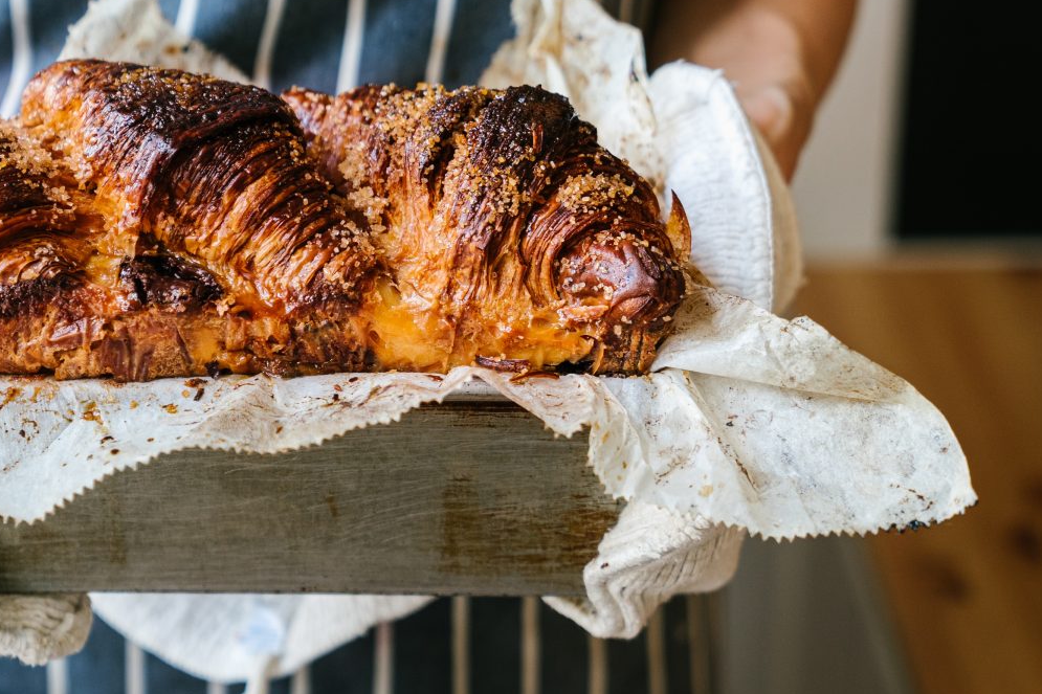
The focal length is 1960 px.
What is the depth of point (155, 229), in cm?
55.8
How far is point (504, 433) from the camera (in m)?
0.537
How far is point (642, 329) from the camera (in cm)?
54.1
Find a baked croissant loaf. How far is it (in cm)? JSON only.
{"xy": [242, 233], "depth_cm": 55.2}
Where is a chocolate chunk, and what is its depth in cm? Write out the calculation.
Location: (169, 282)
Endpoints: (120, 273), (220, 291)
Apparent size = √((220 - 120)² + (291 - 273)²) = 102 px
True size ≈ 2.8 cm
Depth = focal length · true size / apparent size = 1960 · 2.8 / 102 = 53.8 cm
